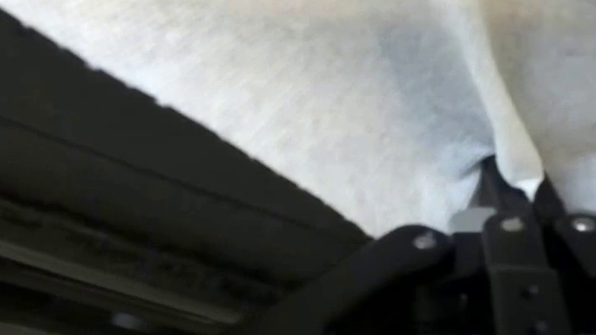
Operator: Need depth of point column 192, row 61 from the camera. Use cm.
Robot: Estimated at 15.0 cm.
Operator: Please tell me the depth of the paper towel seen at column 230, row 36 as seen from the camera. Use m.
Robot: I'd estimate 0.147 m.
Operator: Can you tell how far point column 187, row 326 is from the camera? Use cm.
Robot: Roughly 20.7 cm from the viewpoint.
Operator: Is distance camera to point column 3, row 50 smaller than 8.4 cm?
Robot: No.
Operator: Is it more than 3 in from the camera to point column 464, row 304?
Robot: Yes.
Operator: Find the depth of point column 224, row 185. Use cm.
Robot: Somewhere near 17.8 cm.
